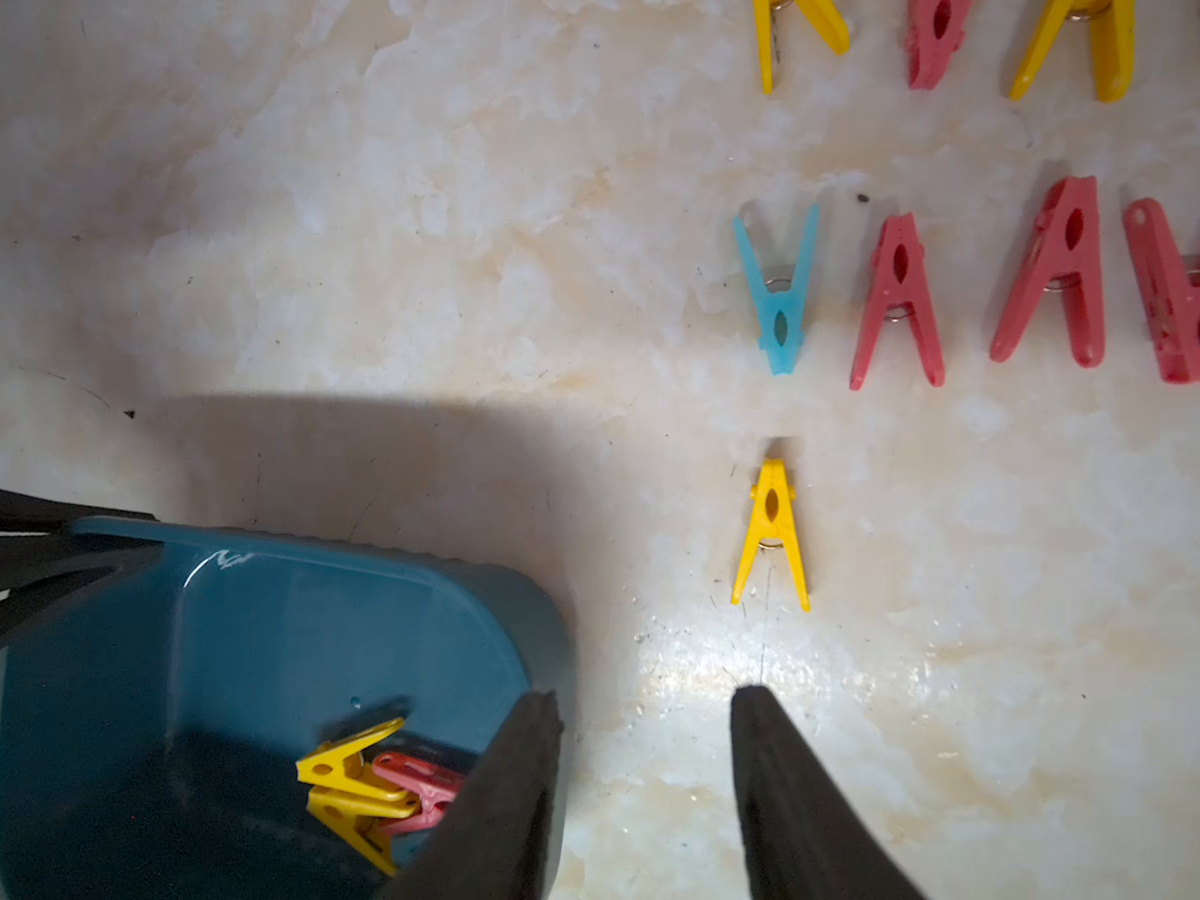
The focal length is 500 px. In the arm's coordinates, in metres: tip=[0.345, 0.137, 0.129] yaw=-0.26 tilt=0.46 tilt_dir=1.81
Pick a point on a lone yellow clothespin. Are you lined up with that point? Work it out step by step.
Lone yellow clothespin: at (772, 534)
Spot straight below the gripper: (704, 555)
Offset right in the picture ≈ 0.027 m
Offset up in the picture ≈ 0.012 m
Picture right, in the arm's axes = (cos(yaw), sin(yaw)) = (cos(-0.26), sin(-0.26)) = (0.966, -0.257)
Picture up, in the arm's axes = (-sin(yaw), cos(yaw)) = (0.257, 0.966)
Move = offset right × picture right + offset up × picture up = 0.027 × (0.966, -0.257) + 0.012 × (0.257, 0.966) = (0.029, 0.005) m
New position = tip + move = (0.345, 0.137) + (0.029, 0.005) = (0.374, 0.142) m
Distance to move = √(0.029² + 0.005²) = 0.029 m
Lined up (within 0.02 m)? 0.029 ≥ 0.02, so no
